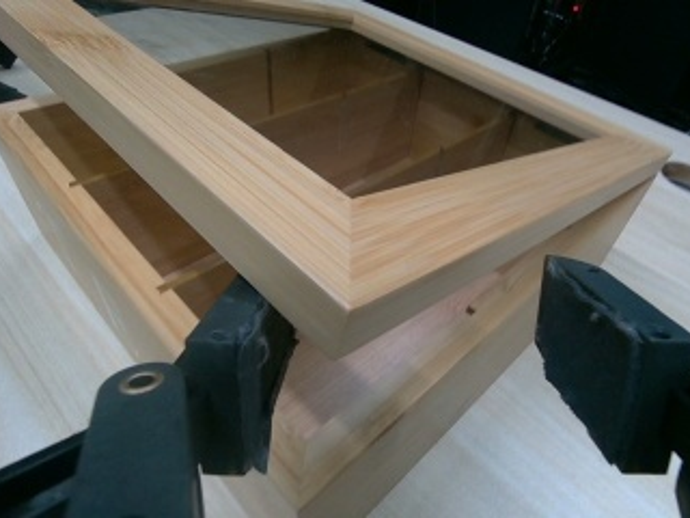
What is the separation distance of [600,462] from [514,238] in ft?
0.478

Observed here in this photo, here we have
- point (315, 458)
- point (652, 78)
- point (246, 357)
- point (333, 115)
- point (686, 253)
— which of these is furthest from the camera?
point (652, 78)

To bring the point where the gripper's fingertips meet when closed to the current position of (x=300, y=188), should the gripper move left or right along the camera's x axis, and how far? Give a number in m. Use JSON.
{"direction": "left", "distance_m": 0.025}

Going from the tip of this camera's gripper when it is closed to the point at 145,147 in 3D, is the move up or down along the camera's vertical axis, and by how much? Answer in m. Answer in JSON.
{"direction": "up", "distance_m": 0.031}

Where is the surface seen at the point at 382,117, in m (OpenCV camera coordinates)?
(0.024, -0.089, 0.294)

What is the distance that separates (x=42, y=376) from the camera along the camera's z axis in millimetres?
212

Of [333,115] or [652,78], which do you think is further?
[652,78]

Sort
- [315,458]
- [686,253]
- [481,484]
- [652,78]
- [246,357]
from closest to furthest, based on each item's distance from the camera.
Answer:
1. [246,357]
2. [315,458]
3. [481,484]
4. [686,253]
5. [652,78]

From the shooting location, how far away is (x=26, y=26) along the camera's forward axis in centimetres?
16.3

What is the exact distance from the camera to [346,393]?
0.207 meters

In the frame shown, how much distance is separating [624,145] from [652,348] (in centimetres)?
18.0

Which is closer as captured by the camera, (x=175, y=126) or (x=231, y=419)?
(x=231, y=419)

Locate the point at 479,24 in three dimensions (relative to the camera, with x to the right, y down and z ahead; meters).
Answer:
(0.481, -0.834, 1.632)

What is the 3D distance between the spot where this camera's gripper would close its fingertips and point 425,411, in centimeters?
5.5

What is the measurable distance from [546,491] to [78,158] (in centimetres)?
27.2

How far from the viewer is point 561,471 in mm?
190

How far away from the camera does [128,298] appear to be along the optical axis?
0.149m

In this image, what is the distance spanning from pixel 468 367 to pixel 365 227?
0.294 ft

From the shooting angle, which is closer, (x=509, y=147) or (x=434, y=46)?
(x=509, y=147)

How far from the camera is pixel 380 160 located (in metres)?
0.317

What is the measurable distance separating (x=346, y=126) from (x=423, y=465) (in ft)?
0.611

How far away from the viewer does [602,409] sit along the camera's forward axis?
0.242 ft

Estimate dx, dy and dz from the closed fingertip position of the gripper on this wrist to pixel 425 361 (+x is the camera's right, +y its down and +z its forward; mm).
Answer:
(8, 24, 27)

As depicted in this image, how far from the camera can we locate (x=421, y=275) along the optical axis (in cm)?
8.0

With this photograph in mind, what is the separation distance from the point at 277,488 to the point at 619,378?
0.079 m

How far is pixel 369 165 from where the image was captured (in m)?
0.311

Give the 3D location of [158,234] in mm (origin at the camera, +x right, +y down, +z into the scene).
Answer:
(-88, -12, 227)
